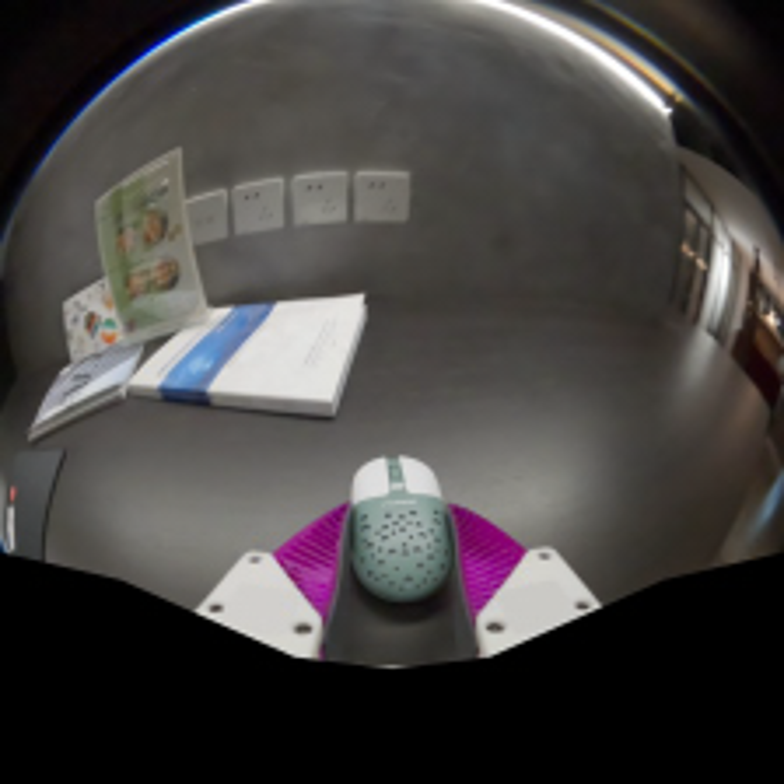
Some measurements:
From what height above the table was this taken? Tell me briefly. The camera is 0.201 meters above the table.
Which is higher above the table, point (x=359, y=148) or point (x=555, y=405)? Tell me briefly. Of point (x=359, y=148) and point (x=555, y=405), point (x=359, y=148) is higher.
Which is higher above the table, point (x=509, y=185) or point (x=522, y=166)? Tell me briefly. Of point (x=509, y=185) and point (x=522, y=166), point (x=522, y=166) is higher.
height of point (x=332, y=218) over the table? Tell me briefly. Measured up from the table, point (x=332, y=218) is at 0.153 meters.
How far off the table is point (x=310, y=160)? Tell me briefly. Point (x=310, y=160) is 0.260 meters above the table.
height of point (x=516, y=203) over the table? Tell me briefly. Relative to the table, the height of point (x=516, y=203) is 0.205 meters.
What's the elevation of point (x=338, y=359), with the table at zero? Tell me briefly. Relative to the table, the height of point (x=338, y=359) is 0.025 meters.
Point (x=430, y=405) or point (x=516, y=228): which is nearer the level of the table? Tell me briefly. The one that's lower is point (x=430, y=405).
